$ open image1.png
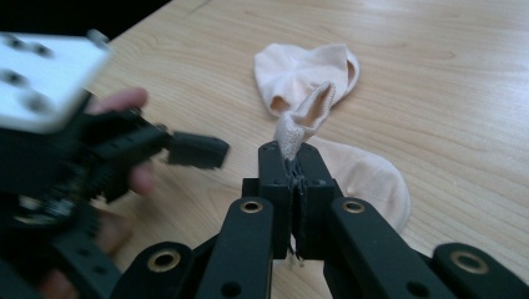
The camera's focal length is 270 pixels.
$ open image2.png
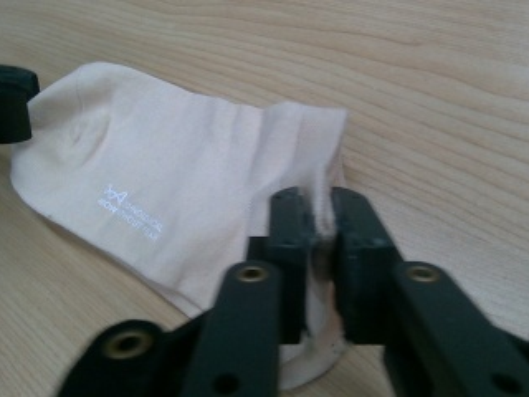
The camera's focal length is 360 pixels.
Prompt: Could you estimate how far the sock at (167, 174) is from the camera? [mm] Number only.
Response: 156

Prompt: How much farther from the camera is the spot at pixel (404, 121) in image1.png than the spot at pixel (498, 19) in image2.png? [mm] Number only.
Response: 40

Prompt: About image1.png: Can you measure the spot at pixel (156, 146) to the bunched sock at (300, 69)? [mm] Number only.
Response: 150

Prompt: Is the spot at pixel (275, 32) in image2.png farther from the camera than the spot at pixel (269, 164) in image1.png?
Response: yep

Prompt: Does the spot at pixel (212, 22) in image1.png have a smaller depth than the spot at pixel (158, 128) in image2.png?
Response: nope

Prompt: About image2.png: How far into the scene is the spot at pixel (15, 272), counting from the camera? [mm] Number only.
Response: 179

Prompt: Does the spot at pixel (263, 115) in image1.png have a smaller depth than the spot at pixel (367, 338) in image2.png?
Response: nope

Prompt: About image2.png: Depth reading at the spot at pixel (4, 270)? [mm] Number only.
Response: 182

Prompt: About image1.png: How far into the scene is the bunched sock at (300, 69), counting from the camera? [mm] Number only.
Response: 253

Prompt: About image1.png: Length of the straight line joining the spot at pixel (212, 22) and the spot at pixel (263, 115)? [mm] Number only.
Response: 207

